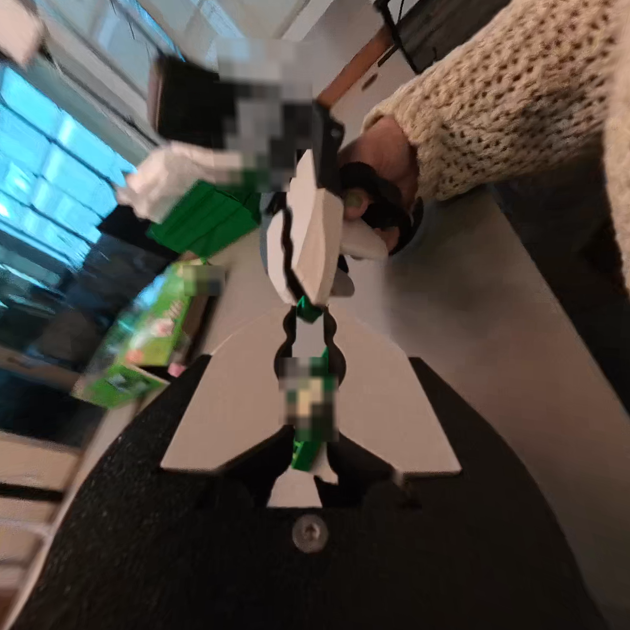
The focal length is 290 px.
The picture puts the point at (x=20, y=40) at a depth of 132.9 cm.
Measured from the camera, the point at (x=72, y=206) is 468.7 cm away.
The point at (x=584, y=567) sits 10.7 cm from the camera.
In terms of distance to the camera, between the point at (x=505, y=18) and the point at (x=75, y=331) the larger belongs to the point at (x=75, y=331).
The point at (x=201, y=539) has a depth from the camera of 4.6 cm.
The 3D distance between the point at (x=270, y=282) and the point at (x=584, y=567) comes to 37.3 cm.
The Euclidean distance from the point at (x=75, y=331) to the point at (x=72, y=206) measures 304.6 cm.
